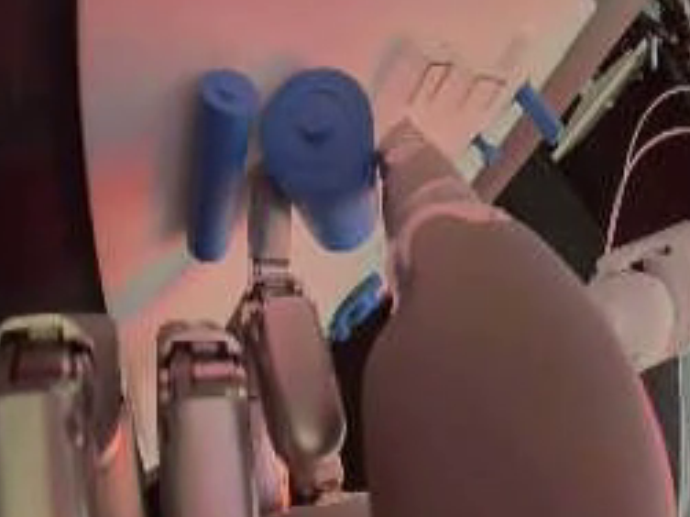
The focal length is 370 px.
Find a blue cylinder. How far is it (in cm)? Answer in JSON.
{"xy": [226, 100], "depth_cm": 7.5}
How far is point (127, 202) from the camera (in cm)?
9.0
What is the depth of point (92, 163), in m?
0.07
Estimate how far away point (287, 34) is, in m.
0.09
